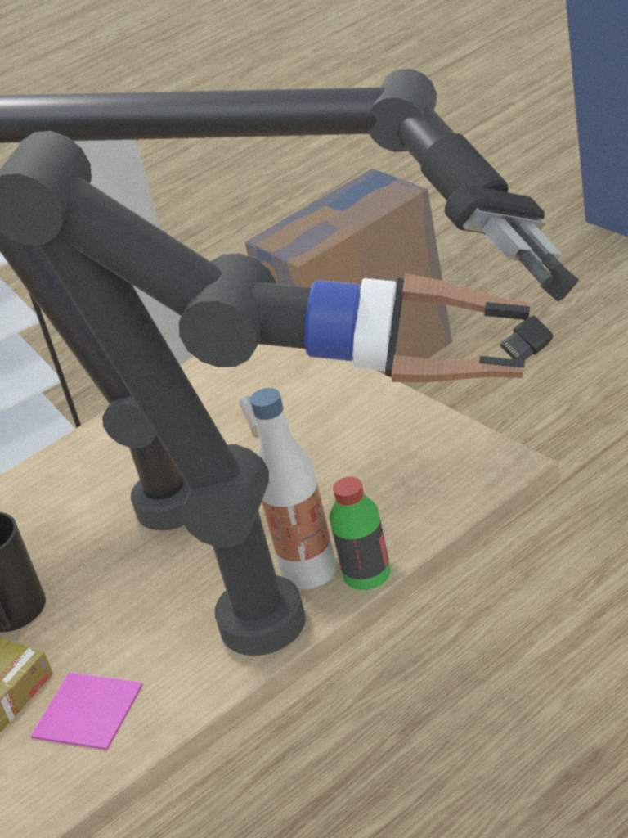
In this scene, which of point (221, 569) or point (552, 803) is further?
point (552, 803)

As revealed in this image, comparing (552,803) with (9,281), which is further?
(9,281)

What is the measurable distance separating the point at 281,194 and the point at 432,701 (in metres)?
1.923

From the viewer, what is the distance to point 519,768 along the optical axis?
2.371m

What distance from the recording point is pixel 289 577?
1.568m

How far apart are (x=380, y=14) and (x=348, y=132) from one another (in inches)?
142.36

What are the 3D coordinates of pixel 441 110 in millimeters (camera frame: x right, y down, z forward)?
(367, -887, 4304)

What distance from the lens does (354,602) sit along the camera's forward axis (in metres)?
1.541

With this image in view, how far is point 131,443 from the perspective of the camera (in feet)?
5.326

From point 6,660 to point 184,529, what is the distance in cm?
26.4

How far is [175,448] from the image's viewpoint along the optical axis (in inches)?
54.12

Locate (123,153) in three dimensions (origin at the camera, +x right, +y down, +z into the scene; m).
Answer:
(-0.371, -0.518, 2.917)

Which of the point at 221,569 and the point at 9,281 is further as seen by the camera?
the point at 9,281

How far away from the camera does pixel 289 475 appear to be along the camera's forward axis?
1486mm

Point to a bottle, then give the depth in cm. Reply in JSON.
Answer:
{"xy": [358, 536], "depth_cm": 150.9}

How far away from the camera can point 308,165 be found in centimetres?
418.3

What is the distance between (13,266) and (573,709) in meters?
1.336

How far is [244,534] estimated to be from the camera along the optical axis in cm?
140.9

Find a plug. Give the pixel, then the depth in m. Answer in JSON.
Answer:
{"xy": [527, 339], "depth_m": 1.240}
